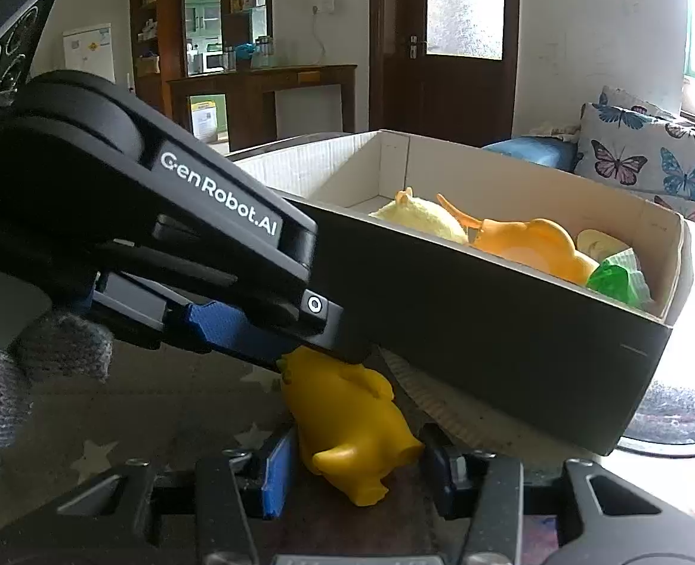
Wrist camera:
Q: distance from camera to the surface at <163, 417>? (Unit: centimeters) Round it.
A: 18 cm
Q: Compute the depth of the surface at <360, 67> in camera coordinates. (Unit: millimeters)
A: 2337 mm
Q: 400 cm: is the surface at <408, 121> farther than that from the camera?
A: no
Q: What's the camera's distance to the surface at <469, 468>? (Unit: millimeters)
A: 96 mm
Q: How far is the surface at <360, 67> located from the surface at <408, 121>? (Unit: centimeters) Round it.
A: 42 cm
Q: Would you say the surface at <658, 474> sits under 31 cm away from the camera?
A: yes
